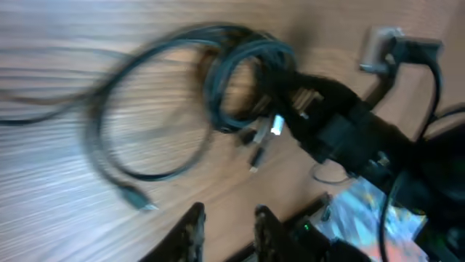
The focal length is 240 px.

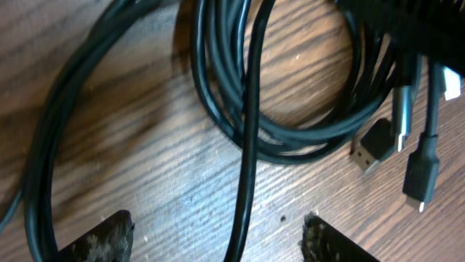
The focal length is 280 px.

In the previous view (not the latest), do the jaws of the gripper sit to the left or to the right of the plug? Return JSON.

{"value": "right"}

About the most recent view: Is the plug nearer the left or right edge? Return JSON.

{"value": "right"}

